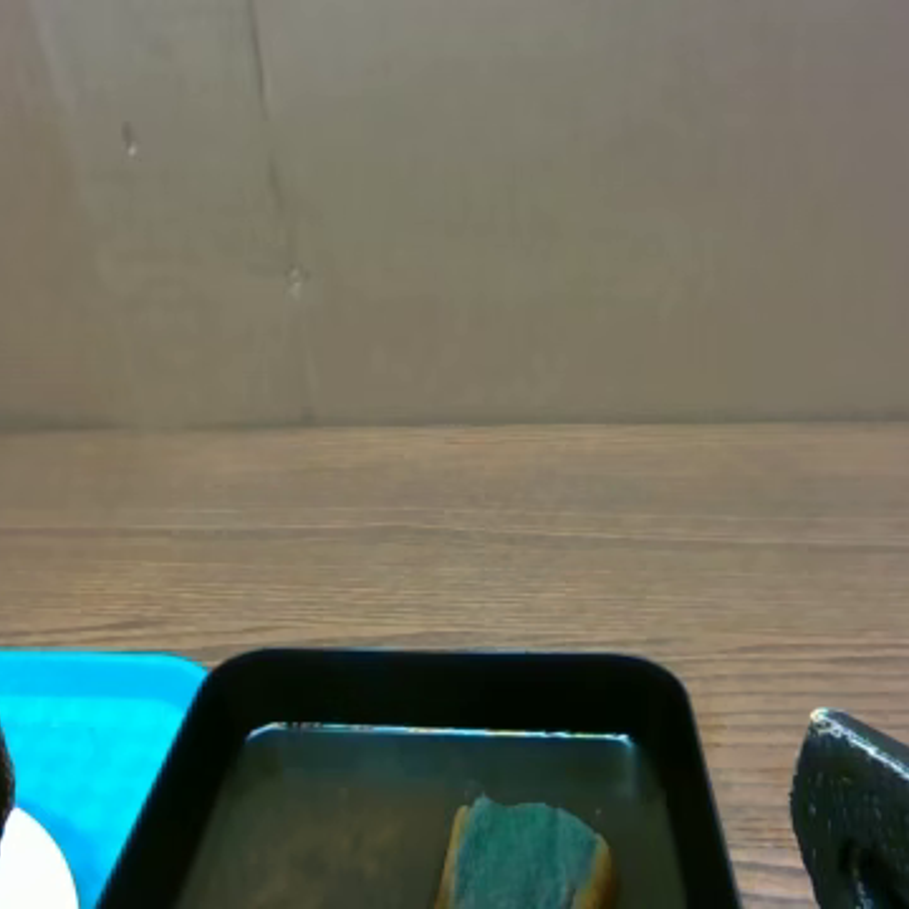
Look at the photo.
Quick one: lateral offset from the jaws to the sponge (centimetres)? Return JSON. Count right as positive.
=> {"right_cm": 4.0}
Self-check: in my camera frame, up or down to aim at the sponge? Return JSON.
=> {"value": "down"}
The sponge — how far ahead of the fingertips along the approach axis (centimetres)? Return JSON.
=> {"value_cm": 10.8}
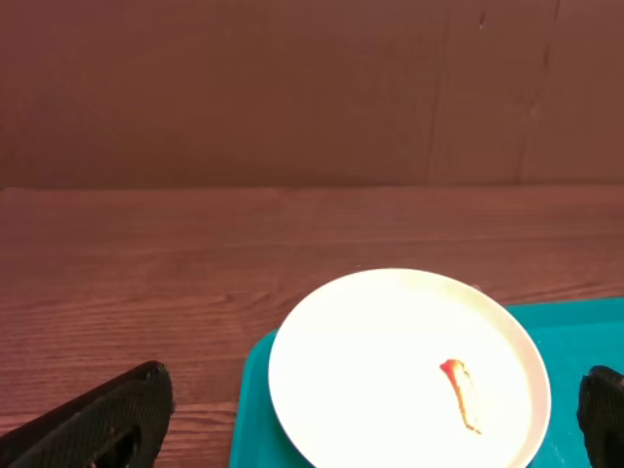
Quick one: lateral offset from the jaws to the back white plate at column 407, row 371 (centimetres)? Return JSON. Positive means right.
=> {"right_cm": 2.3}
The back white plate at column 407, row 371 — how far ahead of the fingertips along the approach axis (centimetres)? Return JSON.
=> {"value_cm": 16.0}
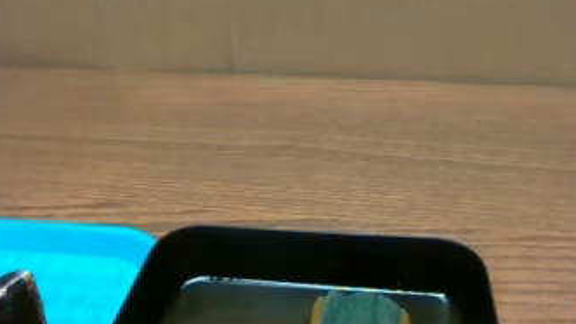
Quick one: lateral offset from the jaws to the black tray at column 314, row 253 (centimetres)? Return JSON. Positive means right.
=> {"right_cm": 0.2}
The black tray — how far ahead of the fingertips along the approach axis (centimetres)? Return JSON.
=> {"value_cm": 19.3}
